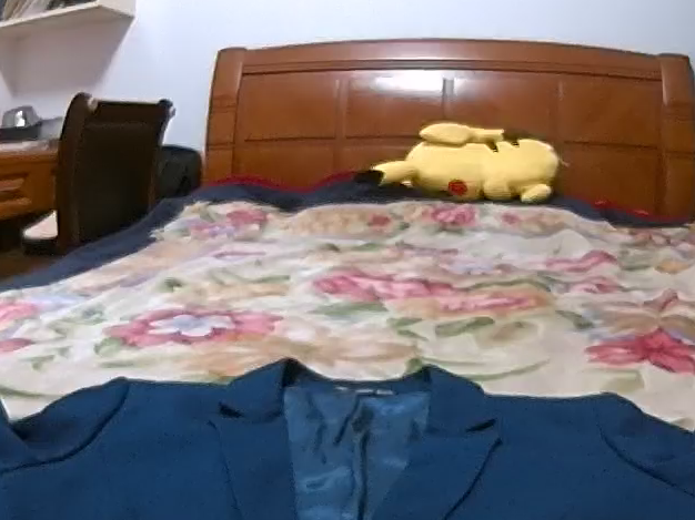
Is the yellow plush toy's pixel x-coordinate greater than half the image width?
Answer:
yes
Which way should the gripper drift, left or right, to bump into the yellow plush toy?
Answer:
right
